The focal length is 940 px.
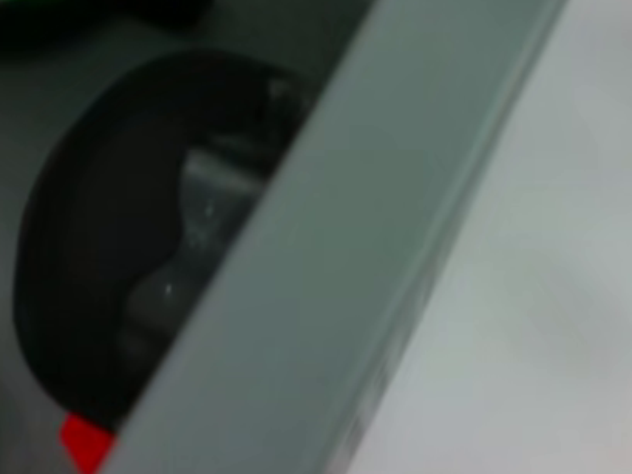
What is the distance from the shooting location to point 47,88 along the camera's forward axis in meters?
0.231

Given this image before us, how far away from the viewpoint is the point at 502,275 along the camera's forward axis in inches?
8.31

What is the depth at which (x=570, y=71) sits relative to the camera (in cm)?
22.4

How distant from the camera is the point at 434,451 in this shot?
0.201 metres

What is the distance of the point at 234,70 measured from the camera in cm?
15.8

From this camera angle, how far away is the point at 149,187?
0.145 meters

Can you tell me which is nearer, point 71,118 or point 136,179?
point 136,179

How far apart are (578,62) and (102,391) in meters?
0.139

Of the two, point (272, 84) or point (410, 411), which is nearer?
point (272, 84)

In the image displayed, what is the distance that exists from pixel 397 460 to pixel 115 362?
7.9cm

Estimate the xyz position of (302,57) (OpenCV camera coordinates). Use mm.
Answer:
(-3, -44, 230)

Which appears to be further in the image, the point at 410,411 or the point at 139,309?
the point at 410,411

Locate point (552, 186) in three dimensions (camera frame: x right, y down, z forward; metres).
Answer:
(0.054, -0.012, 0.216)

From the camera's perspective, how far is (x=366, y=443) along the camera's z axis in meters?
0.203

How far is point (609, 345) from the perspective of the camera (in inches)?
8.06

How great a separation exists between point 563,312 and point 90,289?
109mm

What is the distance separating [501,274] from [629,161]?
4.0 cm

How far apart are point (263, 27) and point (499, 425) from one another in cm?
11.0

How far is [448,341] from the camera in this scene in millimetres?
208

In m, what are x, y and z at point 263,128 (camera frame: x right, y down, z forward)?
(-0.008, -0.018, 0.152)

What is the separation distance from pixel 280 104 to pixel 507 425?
0.297 ft
